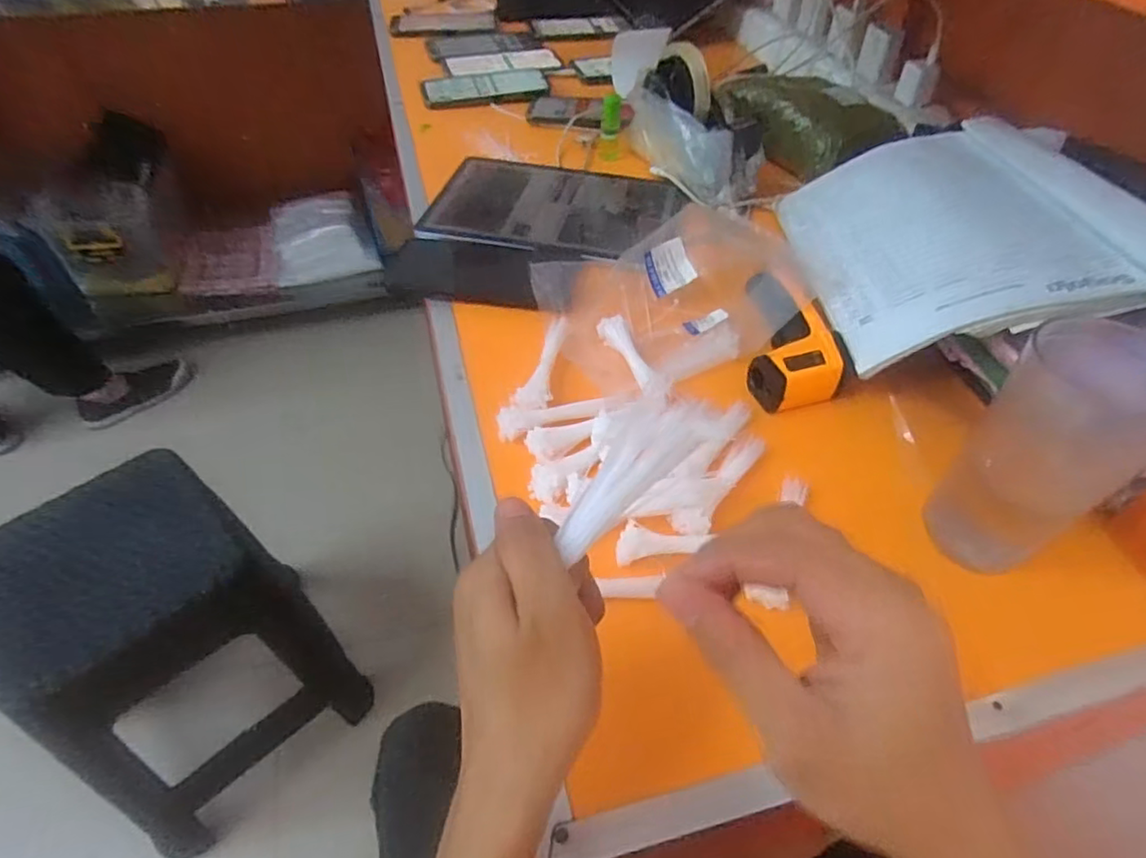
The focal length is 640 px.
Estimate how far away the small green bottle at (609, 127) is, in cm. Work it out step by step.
Edge pixels: (612, 92), (607, 160)
Physical span across the line of sight: about 7.9 cm
Span in the image = sqrt((612 - 607)^2 + (160 - 92)^2) = 68 px
Distance = focal length * physical span / span in the image = 640 * 7.9 / 68 = 74.4 cm
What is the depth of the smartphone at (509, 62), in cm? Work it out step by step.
Edge pixels: (444, 66), (559, 60)
Physical span across the line of sight: about 16.3 cm
Span in the image = sqrt((559 - 444)^2 + (66 - 60)^2) = 115 px
Distance = focal length * physical span / span in the image = 640 * 16.3 / 115 = 90.7 cm
